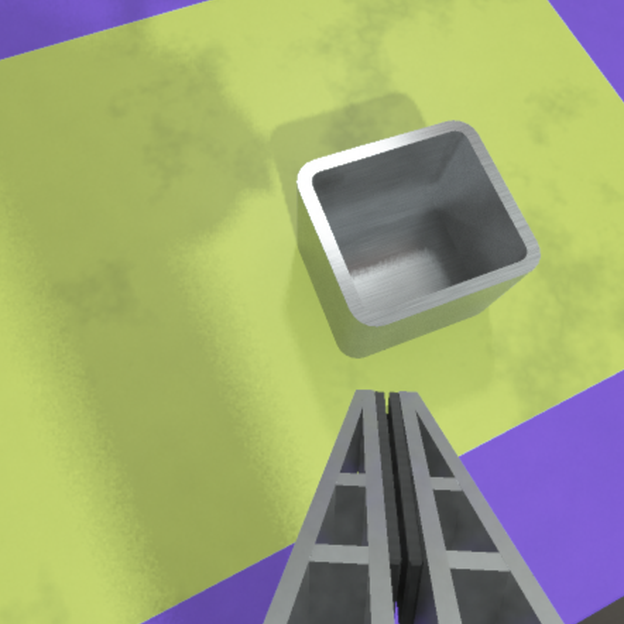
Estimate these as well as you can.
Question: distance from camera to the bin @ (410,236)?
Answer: 29.2cm

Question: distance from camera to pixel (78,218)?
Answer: 29.1cm

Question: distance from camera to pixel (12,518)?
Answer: 24.2cm

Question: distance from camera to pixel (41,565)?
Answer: 23.7cm

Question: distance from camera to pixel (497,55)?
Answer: 34.0cm

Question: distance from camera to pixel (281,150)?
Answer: 31.0cm

